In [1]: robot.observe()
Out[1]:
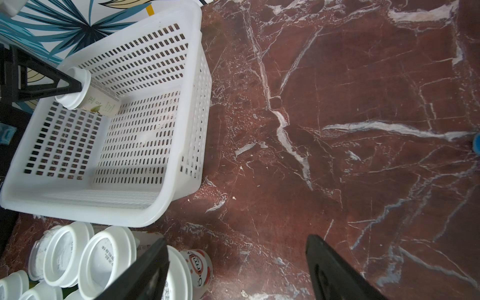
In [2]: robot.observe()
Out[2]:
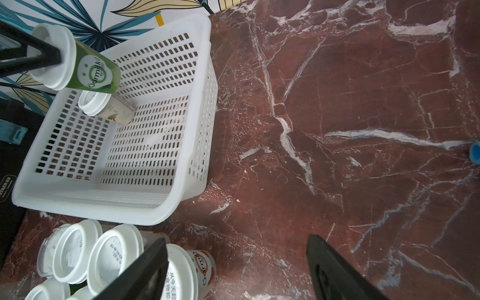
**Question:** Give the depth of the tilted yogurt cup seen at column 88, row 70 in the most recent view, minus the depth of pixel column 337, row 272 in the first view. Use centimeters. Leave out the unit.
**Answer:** 15.4

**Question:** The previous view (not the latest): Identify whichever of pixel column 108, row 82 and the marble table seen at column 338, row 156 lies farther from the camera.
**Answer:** pixel column 108, row 82

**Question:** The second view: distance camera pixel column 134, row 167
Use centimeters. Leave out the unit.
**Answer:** 33.4

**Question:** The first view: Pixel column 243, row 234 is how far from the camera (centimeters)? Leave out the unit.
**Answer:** 21.5

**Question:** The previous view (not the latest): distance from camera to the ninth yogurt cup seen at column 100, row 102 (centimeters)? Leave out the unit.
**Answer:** 32.2

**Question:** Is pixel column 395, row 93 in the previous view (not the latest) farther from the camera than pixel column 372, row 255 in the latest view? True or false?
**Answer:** True.

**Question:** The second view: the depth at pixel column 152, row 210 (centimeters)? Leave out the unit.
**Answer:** 16.0

